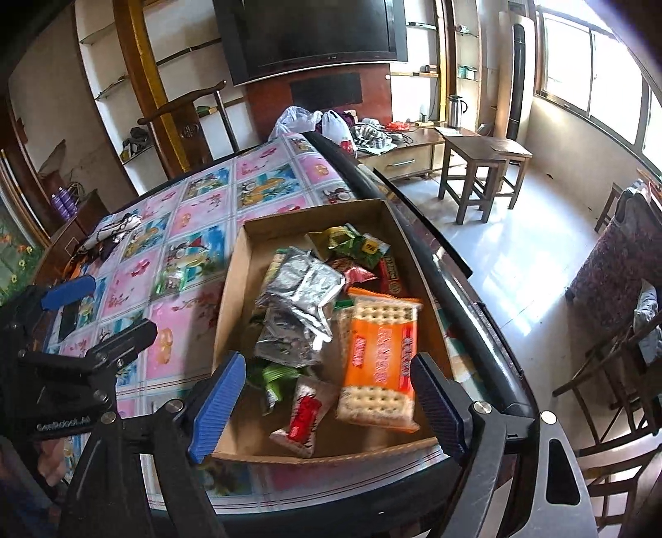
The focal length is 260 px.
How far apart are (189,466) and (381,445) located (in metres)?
0.18

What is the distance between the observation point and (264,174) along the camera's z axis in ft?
1.71

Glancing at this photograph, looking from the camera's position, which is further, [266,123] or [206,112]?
[266,123]

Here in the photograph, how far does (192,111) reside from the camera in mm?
873

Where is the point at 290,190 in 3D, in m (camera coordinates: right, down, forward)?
(-0.069, -0.179, 0.452)

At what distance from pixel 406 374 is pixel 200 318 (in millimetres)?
256

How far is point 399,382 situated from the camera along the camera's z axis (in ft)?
0.59

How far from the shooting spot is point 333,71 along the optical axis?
51.06 inches

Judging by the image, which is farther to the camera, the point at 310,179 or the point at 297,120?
the point at 297,120

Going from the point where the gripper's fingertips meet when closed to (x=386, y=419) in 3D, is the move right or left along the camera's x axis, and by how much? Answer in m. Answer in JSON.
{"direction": "right", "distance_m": 0.043}

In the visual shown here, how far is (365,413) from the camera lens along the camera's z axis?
0.17 meters

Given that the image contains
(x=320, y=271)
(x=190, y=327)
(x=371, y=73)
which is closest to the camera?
(x=320, y=271)

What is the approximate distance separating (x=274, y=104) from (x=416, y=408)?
1799 millimetres

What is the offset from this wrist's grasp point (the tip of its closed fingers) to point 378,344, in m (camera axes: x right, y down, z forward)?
(0.041, 0.011, 0.070)

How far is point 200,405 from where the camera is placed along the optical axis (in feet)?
0.24

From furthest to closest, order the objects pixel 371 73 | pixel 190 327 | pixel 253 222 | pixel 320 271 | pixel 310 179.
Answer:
pixel 371 73, pixel 310 179, pixel 253 222, pixel 190 327, pixel 320 271

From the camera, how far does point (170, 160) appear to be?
1.26 meters

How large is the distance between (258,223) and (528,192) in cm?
239.2

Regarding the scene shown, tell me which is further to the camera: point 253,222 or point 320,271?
point 253,222

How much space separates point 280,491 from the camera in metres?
0.17

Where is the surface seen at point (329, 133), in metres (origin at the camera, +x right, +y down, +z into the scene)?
(0.016, -0.920, 1.343)

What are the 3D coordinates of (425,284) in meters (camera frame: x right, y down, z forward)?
(0.097, -0.001, 0.235)

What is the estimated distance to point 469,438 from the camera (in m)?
0.06

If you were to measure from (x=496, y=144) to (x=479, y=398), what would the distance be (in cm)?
173.3

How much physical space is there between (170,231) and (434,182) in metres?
1.88

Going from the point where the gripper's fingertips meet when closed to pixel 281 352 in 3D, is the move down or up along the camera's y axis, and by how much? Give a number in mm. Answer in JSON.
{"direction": "down", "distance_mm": 23}

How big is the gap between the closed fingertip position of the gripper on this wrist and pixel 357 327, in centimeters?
8.4
